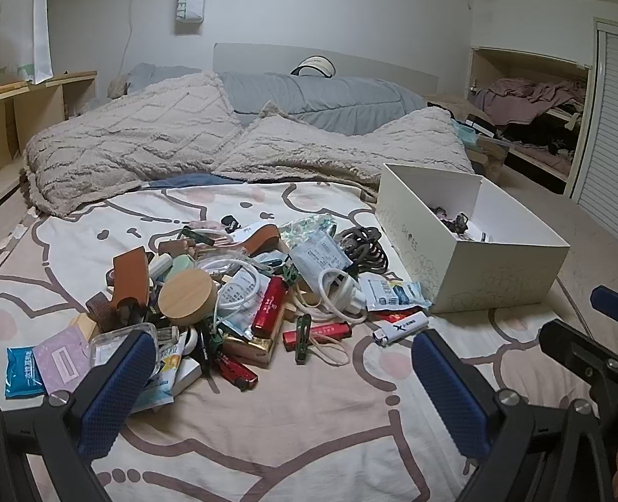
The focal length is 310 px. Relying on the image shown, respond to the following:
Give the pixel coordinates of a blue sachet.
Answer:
(22, 364)

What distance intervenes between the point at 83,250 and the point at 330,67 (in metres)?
1.131

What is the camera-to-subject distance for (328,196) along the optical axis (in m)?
0.656

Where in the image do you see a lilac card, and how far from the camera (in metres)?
[61,359], 0.217 metres

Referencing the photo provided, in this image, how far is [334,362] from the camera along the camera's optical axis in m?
0.316

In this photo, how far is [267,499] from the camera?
184 mm

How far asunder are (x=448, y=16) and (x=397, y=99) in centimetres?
81.2

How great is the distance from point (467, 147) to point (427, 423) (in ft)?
2.969

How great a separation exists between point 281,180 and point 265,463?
61.1 cm

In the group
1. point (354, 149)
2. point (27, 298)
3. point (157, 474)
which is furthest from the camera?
point (354, 149)

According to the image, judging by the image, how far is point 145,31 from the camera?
944mm

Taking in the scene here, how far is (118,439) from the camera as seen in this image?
0.633 feet

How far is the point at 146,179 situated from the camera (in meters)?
0.670

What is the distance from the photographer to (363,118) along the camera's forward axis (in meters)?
1.046

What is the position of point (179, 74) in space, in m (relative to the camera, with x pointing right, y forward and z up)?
(-0.432, 0.863, 0.609)

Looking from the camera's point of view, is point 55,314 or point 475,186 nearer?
point 55,314

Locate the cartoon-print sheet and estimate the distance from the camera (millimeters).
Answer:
(284, 426), 246 millimeters

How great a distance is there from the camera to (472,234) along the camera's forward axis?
616 millimetres

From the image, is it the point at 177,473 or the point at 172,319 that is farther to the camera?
the point at 172,319

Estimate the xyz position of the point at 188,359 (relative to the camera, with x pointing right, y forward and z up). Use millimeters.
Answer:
(-117, 274, -109)
